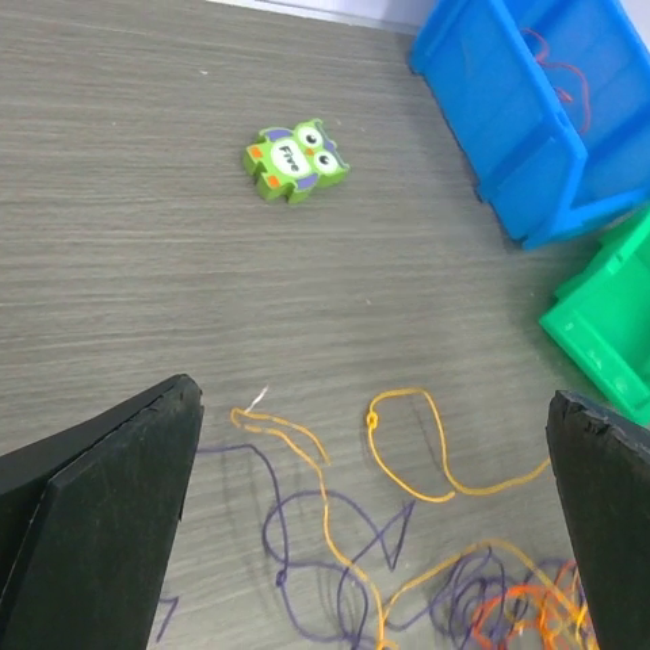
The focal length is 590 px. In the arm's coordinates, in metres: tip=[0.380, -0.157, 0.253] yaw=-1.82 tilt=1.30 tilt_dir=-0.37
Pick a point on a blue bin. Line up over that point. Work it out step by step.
Blue bin: pixel (565, 179)
Where the gripper would land: (221, 500)
Offset right in the picture ≈ 0.210 m
Offset up in the picture ≈ 0.227 m
Picture right, in the arm's axes = (cos(yaw), sin(yaw)) = (cos(-1.82), sin(-1.82)) = (-0.247, -0.969)
Picture up, in the arm's axes = (-sin(yaw), cos(yaw)) = (0.969, -0.247)
Move = offset right × picture right + offset up × picture up = 0.210 × (-0.247, -0.969) + 0.227 × (0.969, -0.247) = (0.168, -0.260) m
Target = tip + move = (0.380, -0.157) + (0.168, -0.260) = (0.548, -0.417) m
Length of the move = √(0.168² + (-0.260)²) = 0.310 m
Lined up before the move (within 0.02 m)? 0.310 ≥ 0.02, so no
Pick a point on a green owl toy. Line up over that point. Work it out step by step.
Green owl toy: pixel (294, 163)
Where the gripper would land: (221, 500)
Offset right in the picture ≈ 0.023 m
Offset up in the picture ≈ 0.236 m
Picture right, in the arm's axes = (cos(yaw), sin(yaw)) = (cos(-1.82), sin(-1.82)) = (-0.247, -0.969)
Picture up, in the arm's axes = (-sin(yaw), cos(yaw)) = (0.969, -0.247)
Move = offset right × picture right + offset up × picture up = 0.023 × (-0.247, -0.969) + 0.236 × (0.969, -0.247) = (0.223, -0.081) m
Target = tip + move = (0.380, -0.157) + (0.223, -0.081) = (0.603, -0.238) m
Length of the move = √(0.223² + (-0.081)²) = 0.237 m
Lined up before the move (within 0.02 m)? 0.237 ≥ 0.02, so no
